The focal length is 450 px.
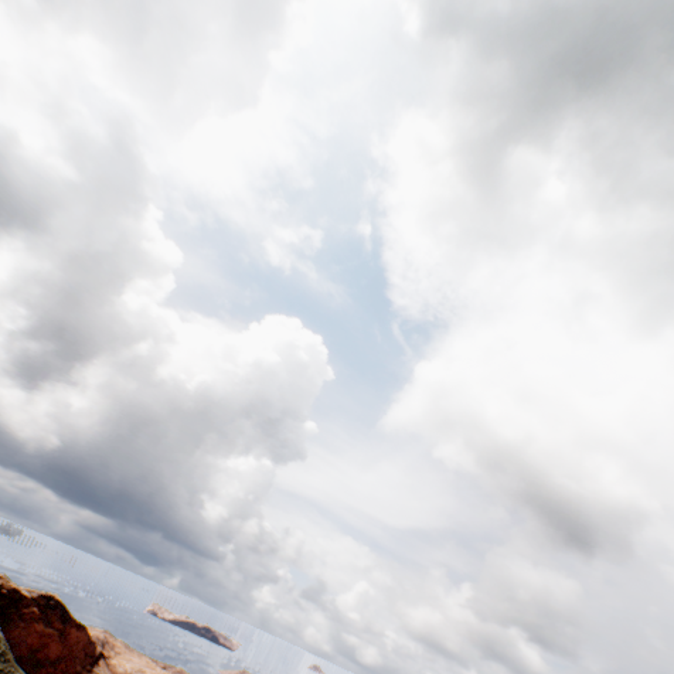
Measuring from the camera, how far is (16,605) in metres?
47.6

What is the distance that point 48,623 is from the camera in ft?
165

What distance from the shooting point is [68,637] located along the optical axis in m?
51.5

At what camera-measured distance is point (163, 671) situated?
7375 centimetres

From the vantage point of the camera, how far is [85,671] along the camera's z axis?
180 feet

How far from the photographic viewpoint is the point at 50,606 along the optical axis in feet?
167
